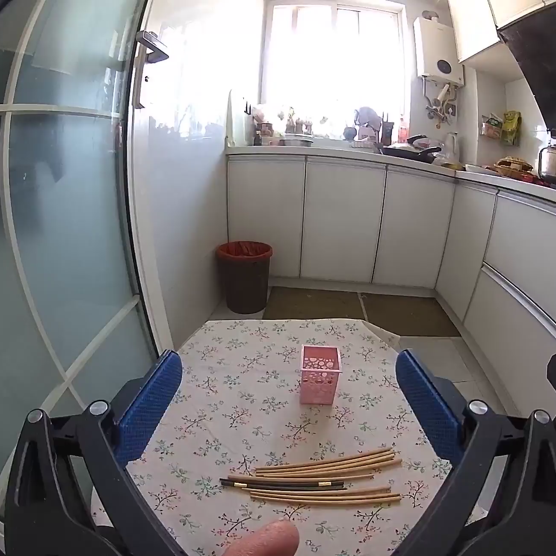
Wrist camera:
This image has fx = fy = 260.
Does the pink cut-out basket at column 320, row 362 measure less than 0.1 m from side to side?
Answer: yes
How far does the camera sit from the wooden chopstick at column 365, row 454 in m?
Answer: Roughly 0.381 m from the viewpoint.
